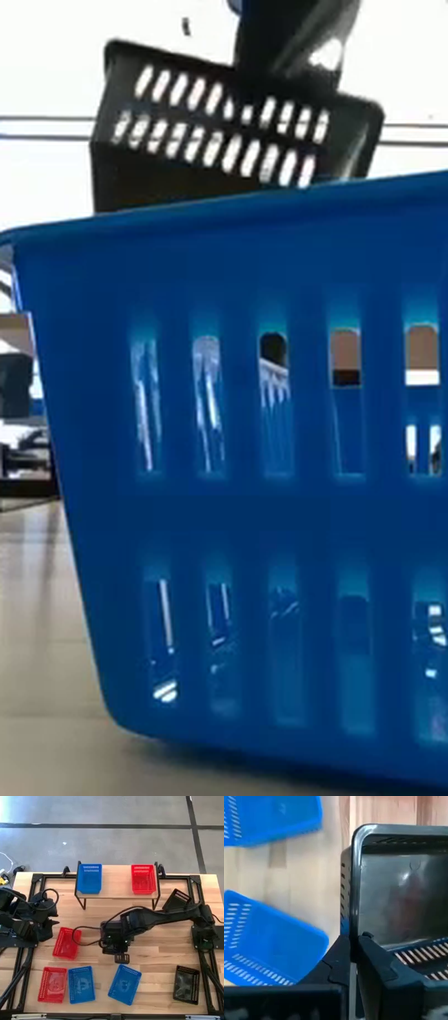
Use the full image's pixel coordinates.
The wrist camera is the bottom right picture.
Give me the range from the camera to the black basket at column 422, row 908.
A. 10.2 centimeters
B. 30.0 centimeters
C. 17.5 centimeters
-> C
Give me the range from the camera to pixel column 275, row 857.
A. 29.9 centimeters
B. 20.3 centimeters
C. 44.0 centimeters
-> A
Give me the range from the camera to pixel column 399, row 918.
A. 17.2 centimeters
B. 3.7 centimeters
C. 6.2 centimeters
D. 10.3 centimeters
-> A
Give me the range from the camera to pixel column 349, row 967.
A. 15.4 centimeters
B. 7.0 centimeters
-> B
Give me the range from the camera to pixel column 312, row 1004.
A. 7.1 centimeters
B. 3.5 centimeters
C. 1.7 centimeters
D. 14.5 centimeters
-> B
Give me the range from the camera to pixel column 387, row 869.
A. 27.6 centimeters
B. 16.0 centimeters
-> B
